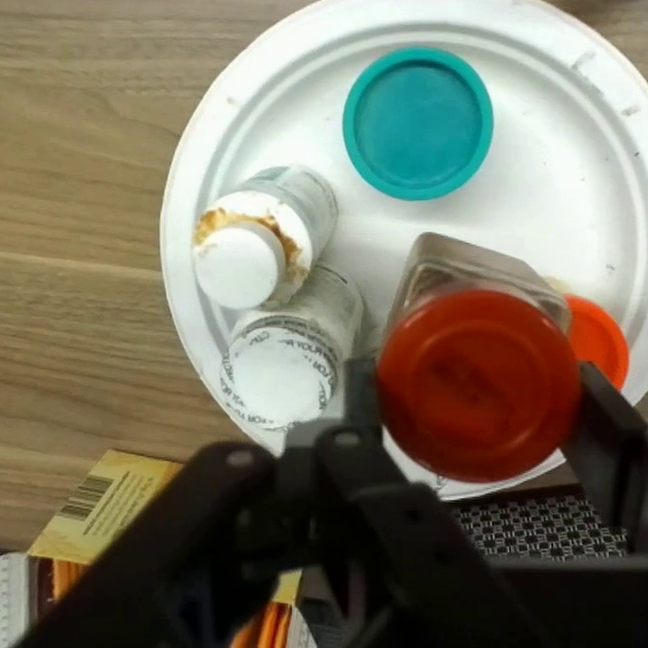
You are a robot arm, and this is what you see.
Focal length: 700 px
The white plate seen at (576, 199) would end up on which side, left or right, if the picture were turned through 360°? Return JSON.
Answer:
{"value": "right"}
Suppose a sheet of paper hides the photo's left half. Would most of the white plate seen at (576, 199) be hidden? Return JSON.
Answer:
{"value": "no"}
